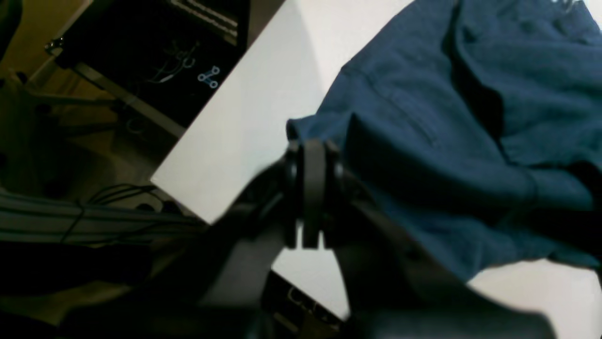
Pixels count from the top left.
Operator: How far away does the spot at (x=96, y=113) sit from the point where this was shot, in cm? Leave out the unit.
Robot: 120.5
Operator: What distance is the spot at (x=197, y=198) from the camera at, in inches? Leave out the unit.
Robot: 7.4
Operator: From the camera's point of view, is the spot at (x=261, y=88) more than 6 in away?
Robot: yes
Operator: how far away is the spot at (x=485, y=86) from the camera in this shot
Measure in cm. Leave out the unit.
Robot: 18.3
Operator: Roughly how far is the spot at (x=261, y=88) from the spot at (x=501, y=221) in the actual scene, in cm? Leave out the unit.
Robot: 19.5
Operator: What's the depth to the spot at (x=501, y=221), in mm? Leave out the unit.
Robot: 168
